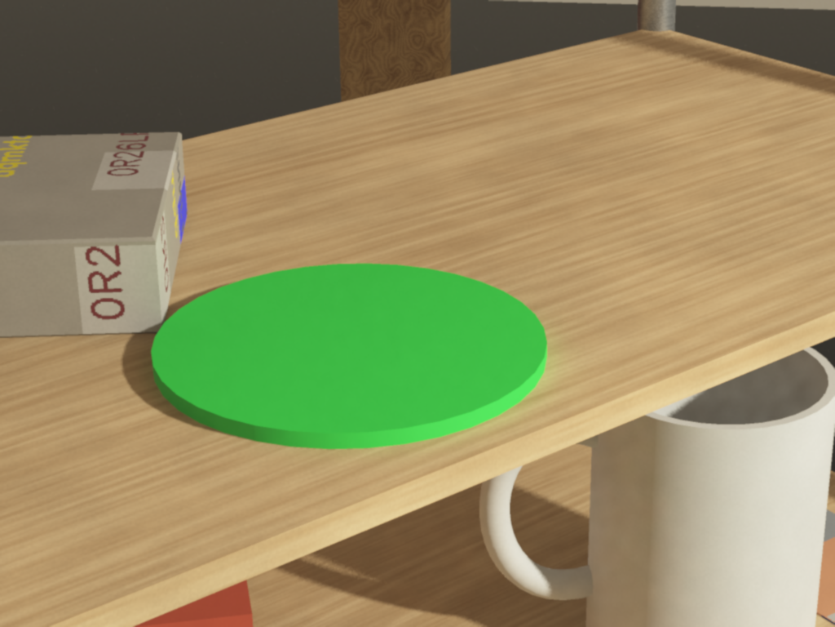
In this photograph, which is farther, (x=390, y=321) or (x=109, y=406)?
(x=390, y=321)

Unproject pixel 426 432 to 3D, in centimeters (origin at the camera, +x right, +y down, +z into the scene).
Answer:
(0.2, 2.6, 38.7)

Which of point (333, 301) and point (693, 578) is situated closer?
point (333, 301)

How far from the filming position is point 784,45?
4049 millimetres

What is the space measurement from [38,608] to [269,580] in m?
0.297

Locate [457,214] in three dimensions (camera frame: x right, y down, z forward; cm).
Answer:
(1.2, -2.9, 51.4)

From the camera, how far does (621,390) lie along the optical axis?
40.9 centimetres

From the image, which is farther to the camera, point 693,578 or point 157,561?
point 693,578

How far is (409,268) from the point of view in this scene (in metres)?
0.467

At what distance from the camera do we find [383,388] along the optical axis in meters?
0.402

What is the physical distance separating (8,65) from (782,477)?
365.9 cm

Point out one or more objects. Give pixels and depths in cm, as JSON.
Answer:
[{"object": "mug", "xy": [699, 508], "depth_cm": 52.6}]

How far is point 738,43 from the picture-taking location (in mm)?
4067

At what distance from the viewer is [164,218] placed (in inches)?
17.79

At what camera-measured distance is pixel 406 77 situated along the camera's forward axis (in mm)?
3142

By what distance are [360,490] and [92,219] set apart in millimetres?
119

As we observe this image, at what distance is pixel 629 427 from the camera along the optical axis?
0.529 m

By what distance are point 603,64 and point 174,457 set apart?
324mm
